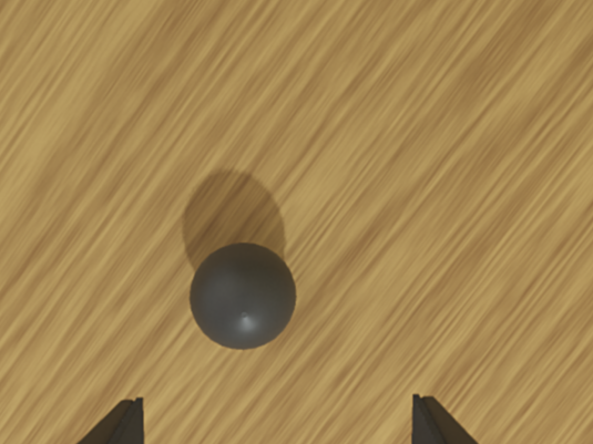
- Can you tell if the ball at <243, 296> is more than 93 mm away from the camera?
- yes
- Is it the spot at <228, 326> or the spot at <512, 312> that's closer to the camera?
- the spot at <228, 326>
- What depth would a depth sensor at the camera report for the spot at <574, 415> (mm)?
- 277 mm
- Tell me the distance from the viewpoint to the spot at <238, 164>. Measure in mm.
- 237 mm
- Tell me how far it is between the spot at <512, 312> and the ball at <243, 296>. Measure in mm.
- 126 mm
